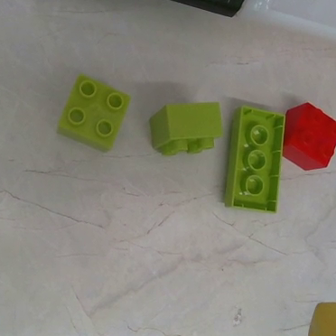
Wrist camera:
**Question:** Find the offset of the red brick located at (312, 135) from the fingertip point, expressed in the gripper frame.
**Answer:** Right by 115 millimeters, up by 5 millimeters and forward by 147 millimeters

